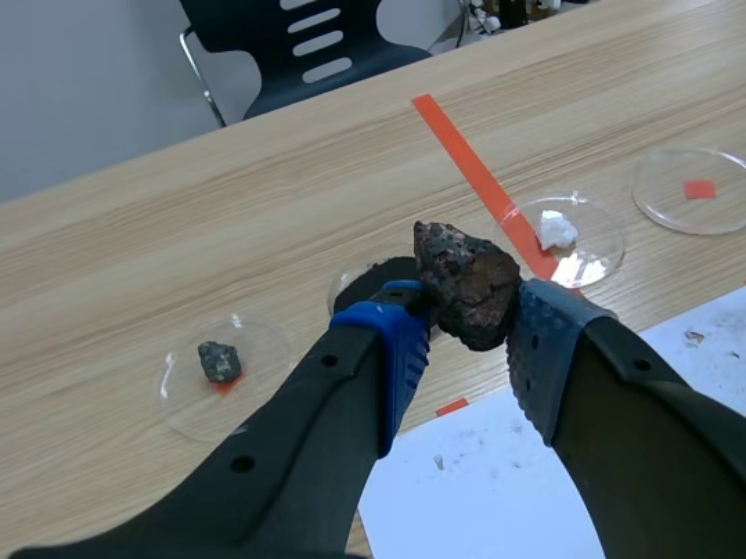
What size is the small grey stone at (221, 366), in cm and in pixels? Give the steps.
True size ~ 2.9 cm
Endpoints: (213, 342), (227, 384)
Apparent size = sqrt((227 - 213)**2 + (384 - 342)**2) = 44 px
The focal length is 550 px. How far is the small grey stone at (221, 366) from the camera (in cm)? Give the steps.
Depth = focal length * true size / apparent size = 550 * 2.9 / 44 = 36.2 cm
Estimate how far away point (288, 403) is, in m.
0.088
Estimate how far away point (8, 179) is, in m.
1.020
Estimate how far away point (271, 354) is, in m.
0.367
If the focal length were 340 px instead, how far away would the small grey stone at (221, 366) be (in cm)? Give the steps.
Depth = focal length * true size / apparent size = 340 * 2.9 / 44 = 22.4 cm
